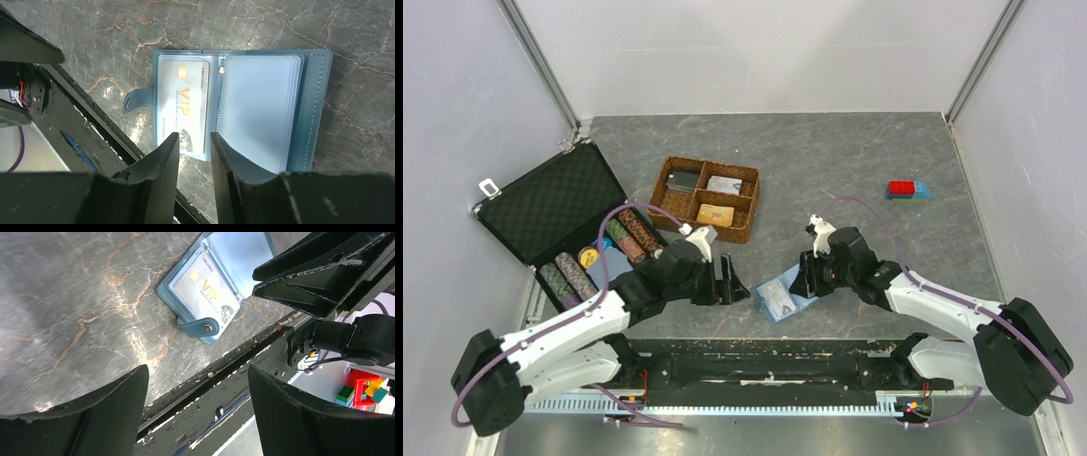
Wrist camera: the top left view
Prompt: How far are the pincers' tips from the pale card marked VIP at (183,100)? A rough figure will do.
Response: 2 inches

